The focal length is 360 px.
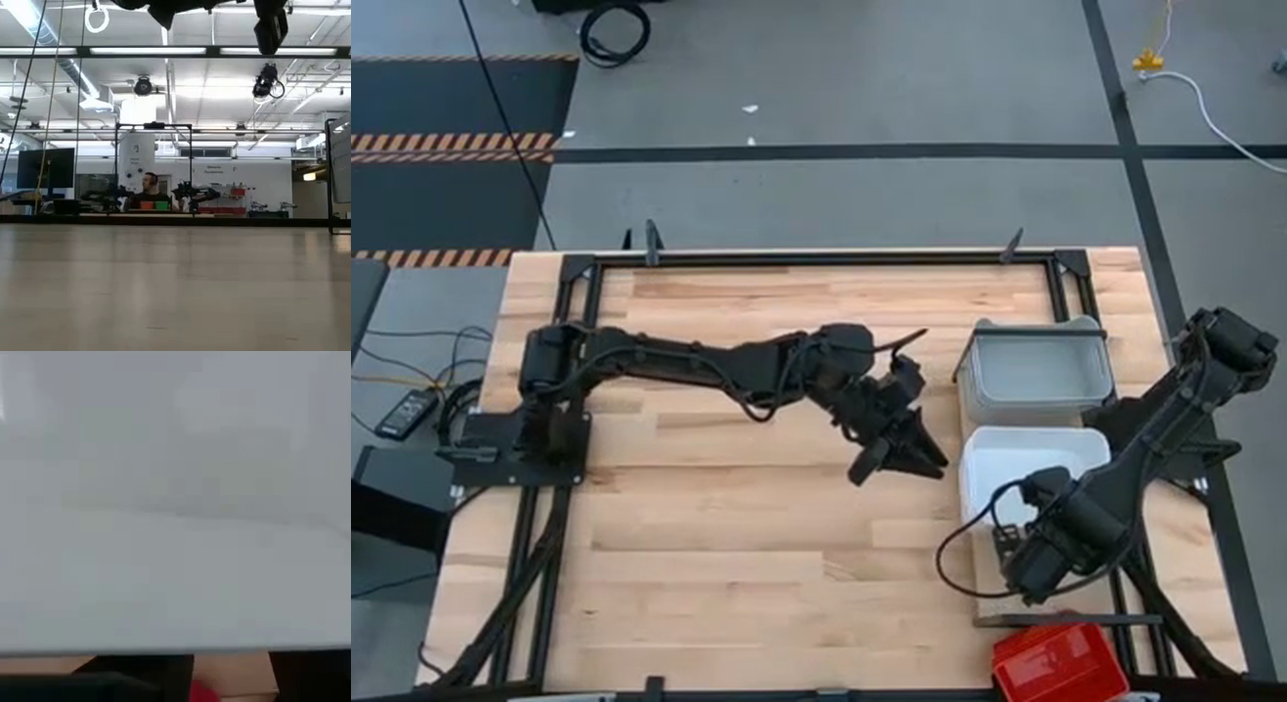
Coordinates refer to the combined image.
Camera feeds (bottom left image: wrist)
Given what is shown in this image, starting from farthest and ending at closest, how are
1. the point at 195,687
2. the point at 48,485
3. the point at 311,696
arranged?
the point at 195,687 > the point at 48,485 > the point at 311,696

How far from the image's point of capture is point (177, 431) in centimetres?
15.2

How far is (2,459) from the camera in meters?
0.148

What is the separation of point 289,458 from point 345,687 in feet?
0.388

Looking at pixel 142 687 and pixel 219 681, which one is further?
pixel 219 681

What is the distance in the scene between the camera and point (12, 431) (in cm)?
14.6

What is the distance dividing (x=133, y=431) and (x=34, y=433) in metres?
0.039

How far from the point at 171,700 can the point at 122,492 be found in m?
0.103

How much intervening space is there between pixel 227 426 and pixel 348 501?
0.067 meters

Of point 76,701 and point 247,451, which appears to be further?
point 247,451

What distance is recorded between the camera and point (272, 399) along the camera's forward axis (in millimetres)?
152

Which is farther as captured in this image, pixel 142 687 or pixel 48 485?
pixel 48 485

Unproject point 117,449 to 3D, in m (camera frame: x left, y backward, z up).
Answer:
(0.024, -0.152, 0.032)

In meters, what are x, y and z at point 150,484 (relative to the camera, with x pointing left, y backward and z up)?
(0.010, -0.154, 0.018)

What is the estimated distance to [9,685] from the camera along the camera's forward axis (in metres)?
0.035

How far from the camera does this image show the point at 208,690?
184mm

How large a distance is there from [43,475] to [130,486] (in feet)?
0.115

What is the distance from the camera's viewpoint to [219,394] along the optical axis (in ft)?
0.488

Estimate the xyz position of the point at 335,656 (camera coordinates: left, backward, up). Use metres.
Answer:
(-0.029, -0.062, -0.024)

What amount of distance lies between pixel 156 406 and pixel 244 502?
0.055 meters

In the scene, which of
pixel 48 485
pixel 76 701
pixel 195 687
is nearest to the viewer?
pixel 76 701

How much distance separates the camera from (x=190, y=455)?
154mm

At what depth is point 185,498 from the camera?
0.512 ft
